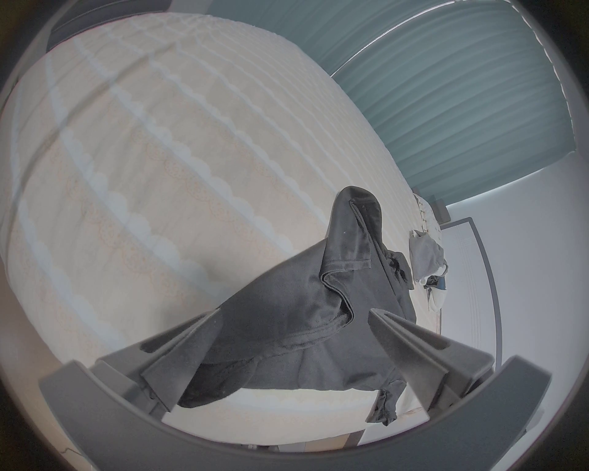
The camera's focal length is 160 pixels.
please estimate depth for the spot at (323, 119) Approx. 0.352 m.
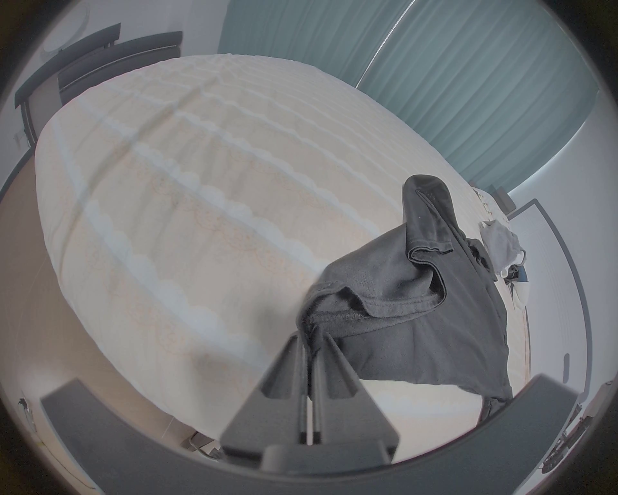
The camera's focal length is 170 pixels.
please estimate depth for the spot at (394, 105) Approx. 1.025 m.
